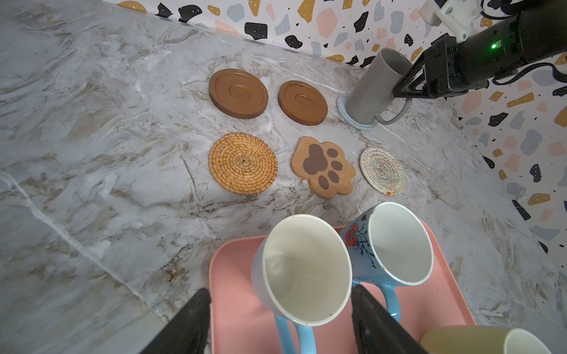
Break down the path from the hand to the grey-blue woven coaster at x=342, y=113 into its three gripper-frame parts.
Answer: 5.4 inches right, 0.8 inches up, 15.6 inches forward.
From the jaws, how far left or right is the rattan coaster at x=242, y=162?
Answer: 2.3 inches left.
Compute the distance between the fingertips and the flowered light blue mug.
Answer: Approximately 8.1 inches.
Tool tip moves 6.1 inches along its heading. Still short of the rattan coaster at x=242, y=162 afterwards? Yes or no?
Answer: Yes.
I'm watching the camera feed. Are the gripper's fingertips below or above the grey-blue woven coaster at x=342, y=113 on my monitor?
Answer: Below.
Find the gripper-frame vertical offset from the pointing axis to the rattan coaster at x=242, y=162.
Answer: 0.9 inches down.
